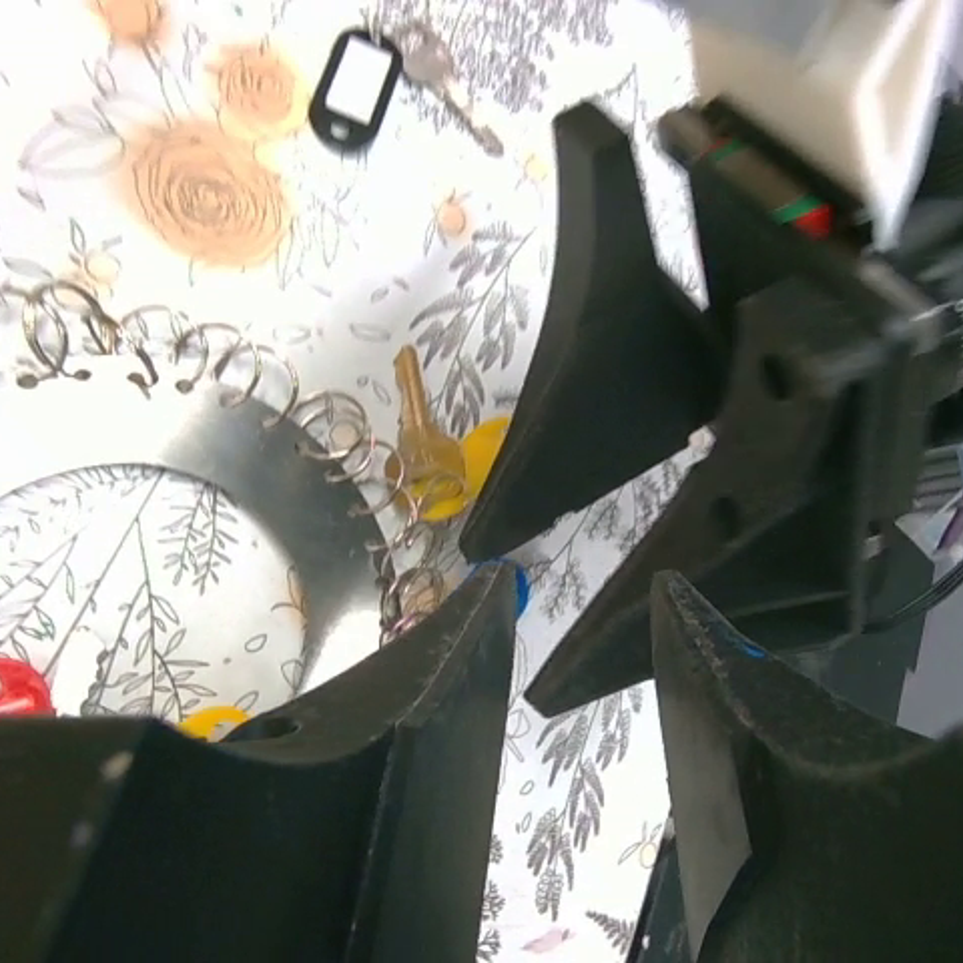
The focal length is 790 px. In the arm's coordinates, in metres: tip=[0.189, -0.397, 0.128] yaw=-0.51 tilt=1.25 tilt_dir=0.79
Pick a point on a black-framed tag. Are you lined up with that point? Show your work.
Black-framed tag: at (366, 69)
Spot straight below the gripper: (363, 628)
Gap right in the image ≈ -0.020 m
Gap up in the image ≈ 0.180 m
Image right, in the arm's axes = (cos(yaw), sin(yaw)) = (cos(-0.51), sin(-0.51)) = (0.873, -0.488)
Image up, in the arm's axes = (-sin(yaw), cos(yaw)) = (0.488, 0.873)
Move = gap right * image right + gap up * image up = -0.020 * (0.873, -0.488) + 0.180 * (0.488, 0.873) = (0.070, 0.167) m
Goal = tip + move = (0.189, -0.397) + (0.070, 0.167) = (0.259, -0.230) m
Length of the move = sqrt(0.070^2 + 0.167^2) = 0.181 m
Lined up (within 0.02 m)? 0.181 >= 0.02, so no
